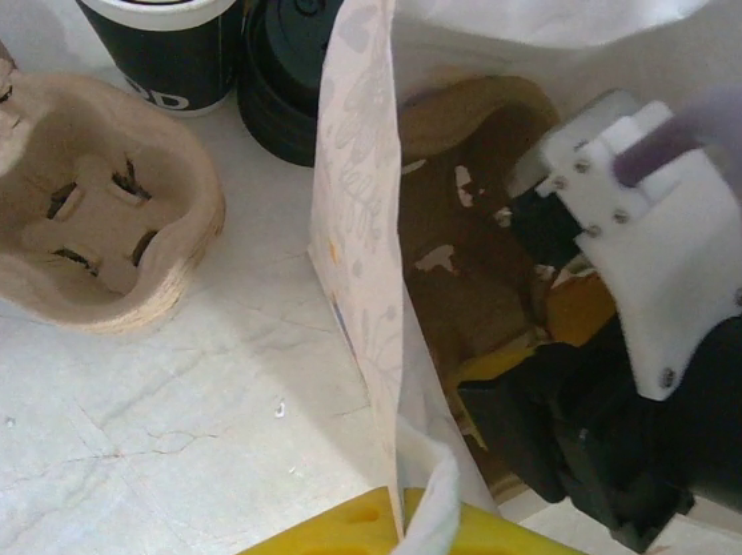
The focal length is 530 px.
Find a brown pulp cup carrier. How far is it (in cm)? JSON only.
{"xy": [104, 198], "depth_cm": 26.9}
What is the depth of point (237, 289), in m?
0.306
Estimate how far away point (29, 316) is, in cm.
27.7
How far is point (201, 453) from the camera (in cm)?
28.9
